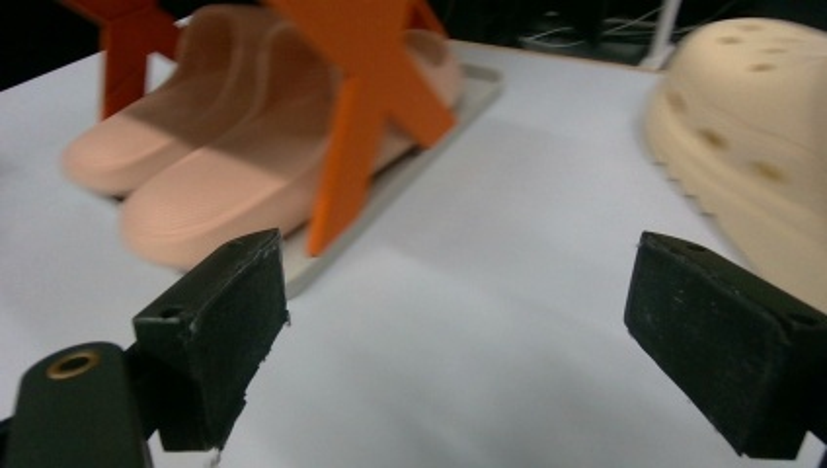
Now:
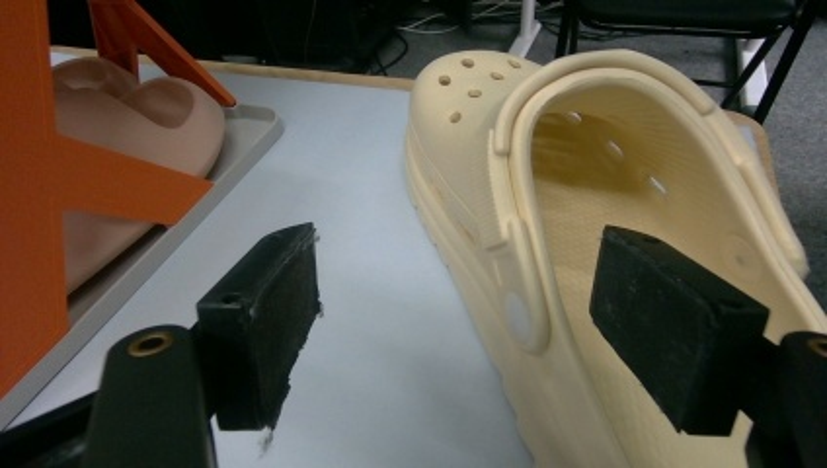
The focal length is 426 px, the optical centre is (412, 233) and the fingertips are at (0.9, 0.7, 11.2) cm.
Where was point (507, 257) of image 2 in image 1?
out of view
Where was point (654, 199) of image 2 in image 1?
out of view
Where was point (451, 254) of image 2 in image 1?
[728, 201]
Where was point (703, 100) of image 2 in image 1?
out of view
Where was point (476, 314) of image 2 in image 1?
[766, 257]
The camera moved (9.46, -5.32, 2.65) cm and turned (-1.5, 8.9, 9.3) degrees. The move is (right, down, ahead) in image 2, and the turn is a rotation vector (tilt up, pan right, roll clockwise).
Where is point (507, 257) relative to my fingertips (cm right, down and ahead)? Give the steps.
Match in image 1: out of view, so can't triangulate
Depth by eye ≈ 13.1 cm
Right of the camera = (x − centre x) × depth ÷ focal length = (507 − 412) × 13.1 ÷ 426 = 2.9 cm
Down from the camera = (y − centre y) × depth ÷ focal length = (257 − 233) × 13.1 ÷ 426 = 0.7 cm
From the fingertips = (right, down, depth) − fingertips = (2.9, 0.7, 13.1) − (0.9, 0.7, 11.2) = (2.0, 0.0, 1.9) cm
Between the fingers? no
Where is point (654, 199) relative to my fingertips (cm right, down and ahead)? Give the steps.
Match in image 1: out of view, so can't triangulate
Depth by eye ≈ 18.4 cm
Right of the camera = (x − centre x) × depth ÷ focal length = (654 − 412) × 18.4 ÷ 426 = 10.5 cm
Down from the camera = (y − centre y) × depth ÷ focal length = (199 − 233) × 18.4 ÷ 426 = -1.5 cm
From the fingertips = (right, down, depth) − fingertips = (10.5, -1.5, 18.4) − (0.9, 0.7, 11.2) = (9.6, -2.2, 7.2) cm
Between the fingers? no
